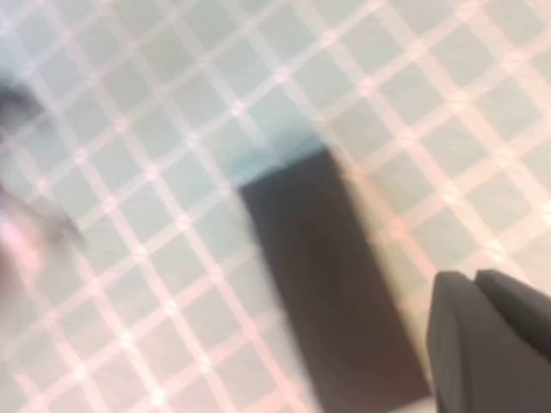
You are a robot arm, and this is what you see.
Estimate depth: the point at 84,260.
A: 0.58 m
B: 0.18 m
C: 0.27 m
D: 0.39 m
D
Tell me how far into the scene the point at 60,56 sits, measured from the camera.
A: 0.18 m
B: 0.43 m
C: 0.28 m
B
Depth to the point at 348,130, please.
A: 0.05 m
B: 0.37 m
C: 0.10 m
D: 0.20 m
B
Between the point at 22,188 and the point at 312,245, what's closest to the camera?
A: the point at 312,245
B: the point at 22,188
A
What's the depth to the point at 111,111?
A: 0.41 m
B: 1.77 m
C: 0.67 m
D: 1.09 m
A
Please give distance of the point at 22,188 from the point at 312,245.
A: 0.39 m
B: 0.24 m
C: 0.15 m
B
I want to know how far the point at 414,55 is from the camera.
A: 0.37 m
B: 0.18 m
A
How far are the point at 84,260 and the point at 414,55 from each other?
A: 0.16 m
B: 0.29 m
B
